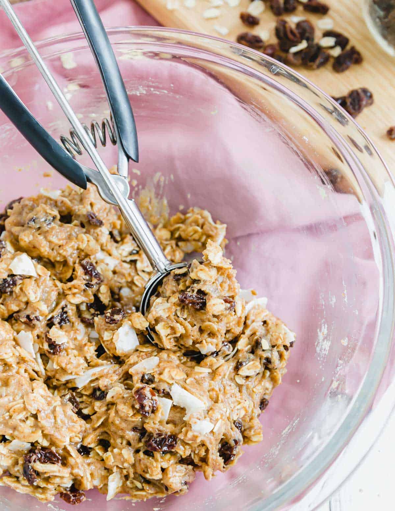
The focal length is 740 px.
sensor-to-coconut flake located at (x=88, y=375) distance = 30.1 cm.
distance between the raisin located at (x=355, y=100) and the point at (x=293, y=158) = 7.8 cm.
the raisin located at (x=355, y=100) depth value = 39.1 cm.
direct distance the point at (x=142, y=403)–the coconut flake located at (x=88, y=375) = 2.9 cm.
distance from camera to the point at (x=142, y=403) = 28.4 cm.
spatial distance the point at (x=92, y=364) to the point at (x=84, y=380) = 0.8 cm.
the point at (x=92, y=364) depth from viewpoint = 30.6 cm.
